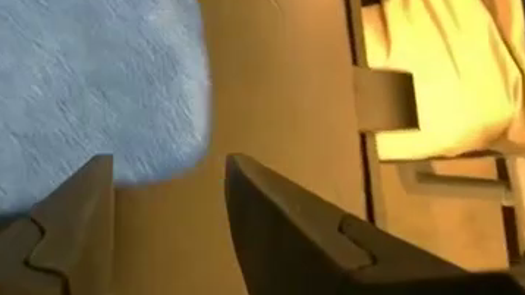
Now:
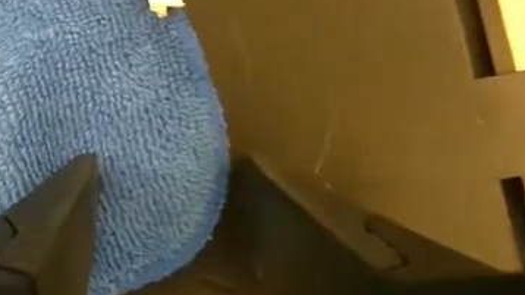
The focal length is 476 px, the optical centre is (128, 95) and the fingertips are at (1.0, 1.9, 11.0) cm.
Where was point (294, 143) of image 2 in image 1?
[245, 87]
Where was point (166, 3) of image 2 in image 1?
out of view
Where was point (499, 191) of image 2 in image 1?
[356, 138]
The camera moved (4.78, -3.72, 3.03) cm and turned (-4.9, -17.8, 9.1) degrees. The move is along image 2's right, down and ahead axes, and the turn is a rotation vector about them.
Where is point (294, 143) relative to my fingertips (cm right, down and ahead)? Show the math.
Same point in image 1: (245, 87)
Lens distortion: small
Without the rotation = (245, 87) rotated by (4.9, 17.8, -9.1) degrees = (415, 8)
Shift in y = 8 - 143 = -135 px
Pixels from centre = 8 - 95 = -87 px
Depth = (focal length * move down - pixels from centre * move ahead) / shift = (476 * (-3.72) - (-87) * 3.03) / (-135) = (-1770.72 - (-263.61)) / (-135) = -1507.11 / (-135) = 11.2 cm
Right of the camera = (x - centre x) * depth / focal length = (294 - 128) * 11.2 / 476 = 3.9 cm
Down from the camera = (y - centre y) * depth / focal length = (143 - 95) * 11.2 / 476 = 1.1 cm
From the fingertips = (right, down, depth) - fingertips = (3.9, 1.1, 11.2) - (1.0, 1.9, 11.0) = (2.9, -0.8, 0.2) cm
Between the fingers? maybe
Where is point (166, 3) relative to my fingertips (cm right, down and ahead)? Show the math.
Same point in image 1: out of view, so can't triangulate
Depth ≈ 11.3 cm
Right of the camera = (x - centre x) * depth / focal length = (166 - 128) * 11.3 / 476 = 0.9 cm
Down from the camera = (y - centre y) * depth / focal length = (3 - 95) * 11.3 / 476 = -2.2 cm
From the fingertips = (right, down, depth) - fingertips = (0.9, -2.2, 11.3) - (1.0, 1.9, 11.0) = (-0.1, -4.1, 0.3) cm
Between the fingers? no
